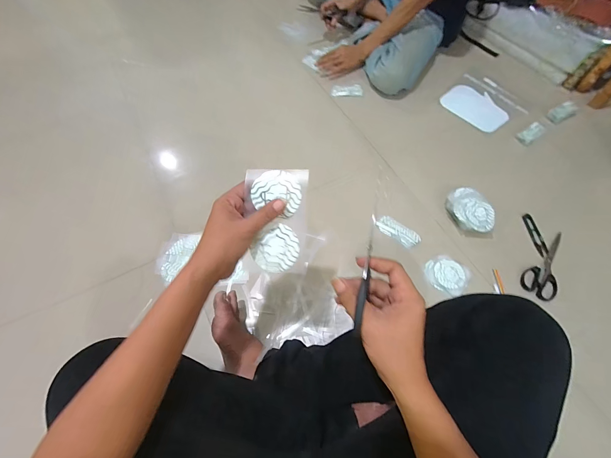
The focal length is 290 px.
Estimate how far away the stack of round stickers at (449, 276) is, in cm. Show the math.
Edges: (425, 263), (466, 286)
Real size: about 11.2 cm
Size in pixels = sqrt((466 - 425)^2 + (286 - 263)^2) = 47 px
Depth = focal length * real size / size in pixels = 290 * 11.2 / 47 = 69.1 cm
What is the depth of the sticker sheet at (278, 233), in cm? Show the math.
Edges: (276, 169), (276, 274)
Real size: about 14.4 cm
Size in pixels = 274 - 169 = 105 px
Depth = focal length * real size / size in pixels = 290 * 14.4 / 105 = 39.8 cm
